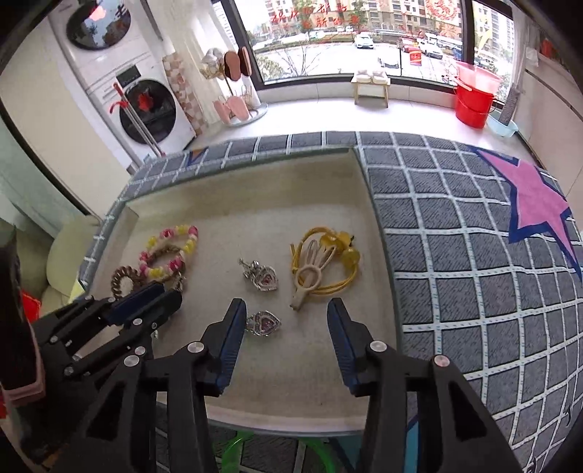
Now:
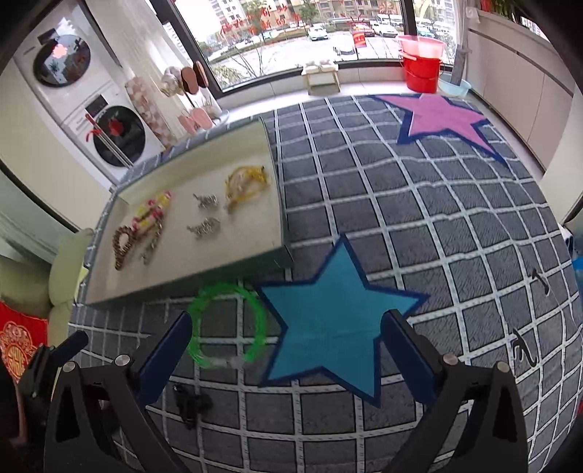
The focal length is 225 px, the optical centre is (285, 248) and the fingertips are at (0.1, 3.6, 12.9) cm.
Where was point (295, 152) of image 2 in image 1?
[394, 220]
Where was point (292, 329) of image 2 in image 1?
out of view
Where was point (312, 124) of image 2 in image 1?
[413, 175]
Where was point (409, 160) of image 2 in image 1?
[520, 272]
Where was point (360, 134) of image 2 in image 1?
[472, 212]
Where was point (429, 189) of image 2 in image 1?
[531, 318]
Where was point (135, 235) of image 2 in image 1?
[142, 282]
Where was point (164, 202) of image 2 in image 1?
[187, 246]
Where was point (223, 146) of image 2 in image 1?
[288, 176]
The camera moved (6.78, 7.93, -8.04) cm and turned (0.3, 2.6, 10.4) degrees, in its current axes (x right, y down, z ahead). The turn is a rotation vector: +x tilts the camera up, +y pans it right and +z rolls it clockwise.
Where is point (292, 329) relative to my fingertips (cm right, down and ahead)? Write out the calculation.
Match in image 1: out of view, so can't triangulate
Estimated depth ≈ 16.1 cm
Right of the camera ≈ 0.5 cm
Down from the camera ≈ 6.1 cm
Offset = (right, down, depth) − fingertips = (0.5, 6.1, 16.1) − (0.1, 3.6, 12.9) = (0.4, 2.5, 3.2) cm
If I closed now, would that point be between the fingertips? no
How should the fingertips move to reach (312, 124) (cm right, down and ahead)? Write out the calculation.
Match in image 1: (413, 175)
Lens distortion: too large to triangulate
Estimated depth ≈ 27.8 cm
Right of the camera ≈ 3.8 cm
Down from the camera ≈ -17.4 cm
Offset = (right, down, depth) − fingertips = (3.8, -17.4, 27.8) − (0.1, 3.6, 12.9) = (3.7, -21.0, 14.9) cm
If I closed now, would that point be between the fingertips? no
